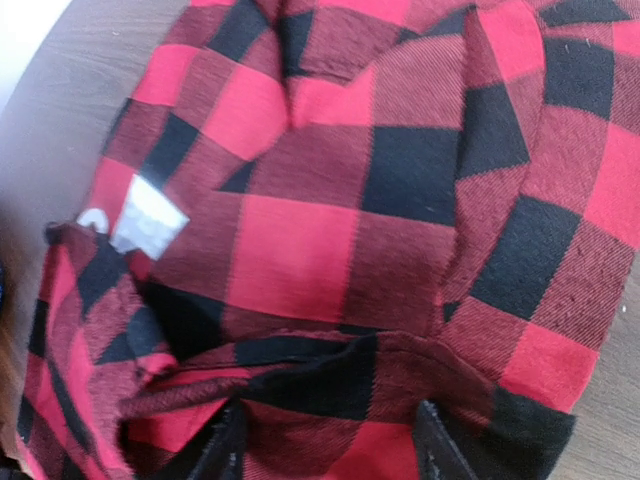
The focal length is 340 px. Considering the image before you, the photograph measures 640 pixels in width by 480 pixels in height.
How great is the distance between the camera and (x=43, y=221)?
19.4 cm

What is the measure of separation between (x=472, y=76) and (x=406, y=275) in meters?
0.083

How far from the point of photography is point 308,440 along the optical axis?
0.304ft

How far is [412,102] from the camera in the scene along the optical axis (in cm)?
11.5

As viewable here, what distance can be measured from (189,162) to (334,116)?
67mm

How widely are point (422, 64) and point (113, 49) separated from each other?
0.249m

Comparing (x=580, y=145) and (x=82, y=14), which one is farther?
(x=82, y=14)

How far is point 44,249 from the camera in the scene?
188 mm

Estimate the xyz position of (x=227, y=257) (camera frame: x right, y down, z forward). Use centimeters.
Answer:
(-3.5, 0.7, 11.8)

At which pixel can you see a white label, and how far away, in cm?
[148,218], 14.5 cm

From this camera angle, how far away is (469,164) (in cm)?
11.1

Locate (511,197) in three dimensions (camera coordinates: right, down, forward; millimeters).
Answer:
(62, -14, 101)

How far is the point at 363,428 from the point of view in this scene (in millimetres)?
93

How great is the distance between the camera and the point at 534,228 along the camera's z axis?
0.096m

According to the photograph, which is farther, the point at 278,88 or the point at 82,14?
the point at 82,14

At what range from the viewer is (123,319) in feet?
0.333

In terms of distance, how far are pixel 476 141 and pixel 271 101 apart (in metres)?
0.082
